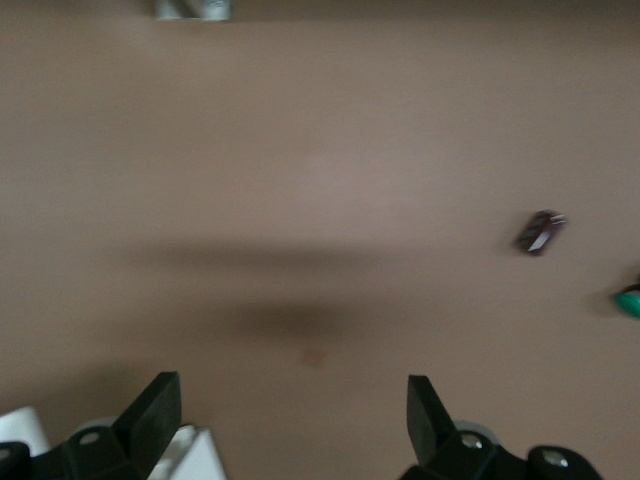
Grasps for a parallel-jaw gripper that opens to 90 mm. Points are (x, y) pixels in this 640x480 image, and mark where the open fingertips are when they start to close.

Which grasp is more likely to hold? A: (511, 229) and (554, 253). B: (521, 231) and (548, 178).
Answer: A

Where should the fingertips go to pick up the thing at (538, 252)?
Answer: [[520, 222], [555, 243]]

